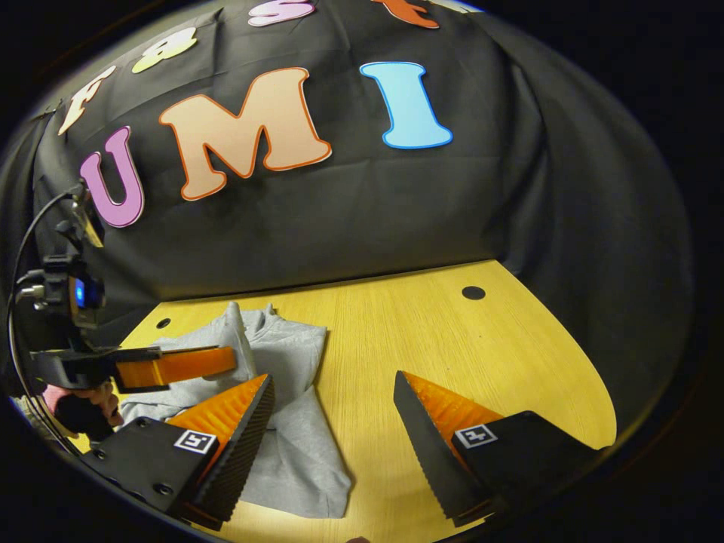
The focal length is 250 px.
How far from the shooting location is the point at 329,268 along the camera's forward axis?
0.59 metres

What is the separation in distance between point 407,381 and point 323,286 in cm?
49.5

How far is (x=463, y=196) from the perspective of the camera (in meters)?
0.54

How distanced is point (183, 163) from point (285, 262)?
1.293ft

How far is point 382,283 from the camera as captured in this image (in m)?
0.58

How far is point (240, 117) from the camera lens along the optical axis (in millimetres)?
390

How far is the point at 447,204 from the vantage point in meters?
0.55

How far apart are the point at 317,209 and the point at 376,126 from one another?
0.27 m

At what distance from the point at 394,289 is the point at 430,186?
0.949 feet

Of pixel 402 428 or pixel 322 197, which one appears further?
pixel 322 197

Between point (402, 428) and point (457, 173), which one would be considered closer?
point (402, 428)

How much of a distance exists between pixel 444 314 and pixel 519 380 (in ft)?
0.69

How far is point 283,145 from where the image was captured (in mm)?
455

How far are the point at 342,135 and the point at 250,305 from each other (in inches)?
20.53

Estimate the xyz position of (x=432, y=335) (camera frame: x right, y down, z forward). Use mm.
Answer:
(127, 126, 402)

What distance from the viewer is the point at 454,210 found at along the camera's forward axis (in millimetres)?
552

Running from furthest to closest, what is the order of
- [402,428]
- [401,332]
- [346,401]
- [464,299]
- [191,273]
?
[191,273] > [464,299] > [401,332] > [346,401] > [402,428]

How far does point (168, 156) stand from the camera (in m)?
0.38

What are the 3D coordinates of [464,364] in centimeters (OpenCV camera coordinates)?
(16.7, 16.4, 33.5)

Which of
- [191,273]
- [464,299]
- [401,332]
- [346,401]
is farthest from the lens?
[191,273]

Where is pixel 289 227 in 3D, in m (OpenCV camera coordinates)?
(-0.169, -0.119, 0.540)

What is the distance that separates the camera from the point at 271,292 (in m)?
0.61

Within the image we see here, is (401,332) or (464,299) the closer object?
(401,332)
